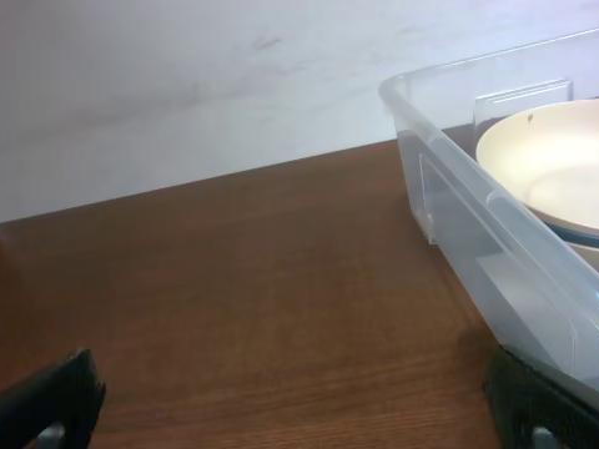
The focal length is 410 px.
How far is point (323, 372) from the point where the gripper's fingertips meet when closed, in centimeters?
20.8

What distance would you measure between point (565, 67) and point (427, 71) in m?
0.13

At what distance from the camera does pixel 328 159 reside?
1.978 feet

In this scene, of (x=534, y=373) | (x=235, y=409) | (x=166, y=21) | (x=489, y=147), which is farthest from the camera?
(x=166, y=21)

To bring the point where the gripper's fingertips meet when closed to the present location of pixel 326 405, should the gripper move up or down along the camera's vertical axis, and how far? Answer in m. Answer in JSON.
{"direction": "down", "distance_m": 0.086}

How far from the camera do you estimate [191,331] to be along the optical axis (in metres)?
0.35

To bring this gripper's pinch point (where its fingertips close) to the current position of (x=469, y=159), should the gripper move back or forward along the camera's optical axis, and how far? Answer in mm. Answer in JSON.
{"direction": "forward", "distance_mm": 125}

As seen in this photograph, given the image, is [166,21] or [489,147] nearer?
[489,147]

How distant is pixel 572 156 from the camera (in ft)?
1.24

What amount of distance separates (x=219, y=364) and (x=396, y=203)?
259 millimetres

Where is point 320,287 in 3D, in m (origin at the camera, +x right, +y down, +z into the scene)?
(0.019, 0.057, 0.367)

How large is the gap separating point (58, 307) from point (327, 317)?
301 mm

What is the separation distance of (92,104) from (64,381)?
1.965 ft

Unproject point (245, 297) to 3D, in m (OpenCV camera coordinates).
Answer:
(-0.051, 0.068, 0.378)

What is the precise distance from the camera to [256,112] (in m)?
0.59

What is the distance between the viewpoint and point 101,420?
29.5 cm

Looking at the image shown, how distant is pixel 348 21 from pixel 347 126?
0.460ft

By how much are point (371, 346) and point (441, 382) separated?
55 mm

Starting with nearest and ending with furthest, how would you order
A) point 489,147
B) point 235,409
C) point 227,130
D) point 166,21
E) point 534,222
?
point 534,222 → point 235,409 → point 489,147 → point 166,21 → point 227,130

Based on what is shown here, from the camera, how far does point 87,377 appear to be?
90mm

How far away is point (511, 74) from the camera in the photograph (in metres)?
0.37

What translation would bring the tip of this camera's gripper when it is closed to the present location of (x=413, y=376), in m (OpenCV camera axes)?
(0.078, 0.068, 0.176)

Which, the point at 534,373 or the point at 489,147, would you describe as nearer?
the point at 534,373

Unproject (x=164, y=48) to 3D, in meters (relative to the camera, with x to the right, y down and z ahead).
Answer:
(-0.183, -0.239, 0.545)

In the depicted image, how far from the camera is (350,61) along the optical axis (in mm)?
556

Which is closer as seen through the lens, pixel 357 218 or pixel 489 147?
pixel 489 147

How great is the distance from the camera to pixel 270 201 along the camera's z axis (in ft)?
1.73
